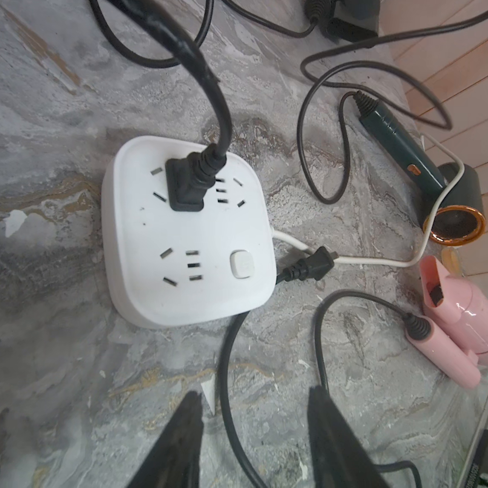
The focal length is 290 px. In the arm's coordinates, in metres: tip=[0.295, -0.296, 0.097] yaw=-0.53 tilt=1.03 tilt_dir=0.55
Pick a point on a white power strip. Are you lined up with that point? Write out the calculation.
White power strip: pixel (190, 265)
Going straight down, the gripper lands at: (163, 386)
Error right in the picture ≈ -0.005 m (measured parallel to the ground, though from here the point appears right of the landing spot)
Error up in the picture ≈ 0.055 m
Picture right, in the arm's axes = (cos(yaw), sin(yaw)) = (cos(-0.53), sin(-0.53)) = (0.863, -0.506)
Picture up, in the arm's axes = (-sin(yaw), cos(yaw)) = (0.506, 0.863)
Move = error right × picture right + error up × picture up = -0.005 × (0.863, -0.506) + 0.055 × (0.506, 0.863) = (0.024, 0.050) m
New position = tip + move = (0.295, -0.296) + (0.024, 0.050) = (0.319, -0.246) m
Length of the move = √(0.024² + 0.050²) = 0.055 m
Lined up (within 0.02 m)? 0.055 ≥ 0.02, so no
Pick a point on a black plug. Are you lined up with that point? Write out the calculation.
Black plug: pixel (312, 267)
Going straight down, the gripper lands at: (163, 386)
Error right in the picture ≈ 0.102 m
Error up in the picture ≈ 0.076 m
Picture right, in the arm's axes = (cos(yaw), sin(yaw)) = (cos(-0.53), sin(-0.53)) = (0.863, -0.506)
Picture up, in the arm's axes = (-sin(yaw), cos(yaw)) = (0.506, 0.863)
Move = error right × picture right + error up × picture up = 0.102 × (0.863, -0.506) + 0.076 × (0.506, 0.863) = (0.126, 0.014) m
New position = tip + move = (0.295, -0.296) + (0.126, 0.014) = (0.421, -0.282) m
Length of the move = √(0.126² + 0.014²) = 0.127 m
Lined up (within 0.02 m)? 0.127 ≥ 0.02, so no
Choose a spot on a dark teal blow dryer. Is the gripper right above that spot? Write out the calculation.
Dark teal blow dryer: pixel (460, 215)
Going straight down, the gripper lands at: (163, 386)
Error right in the picture ≈ 0.381 m
Error up in the picture ≈ 0.190 m
Picture right, in the arm's axes = (cos(yaw), sin(yaw)) = (cos(-0.53), sin(-0.53)) = (0.863, -0.506)
Picture up, in the arm's axes = (-sin(yaw), cos(yaw)) = (0.506, 0.863)
Move = error right × picture right + error up × picture up = 0.381 × (0.863, -0.506) + 0.190 × (0.506, 0.863) = (0.425, -0.029) m
New position = tip + move = (0.295, -0.296) + (0.425, -0.029) = (0.720, -0.325) m
Length of the move = √(0.425² + (-0.029)²) = 0.426 m
Lined up (within 0.02 m)? 0.426 ≥ 0.02, so no
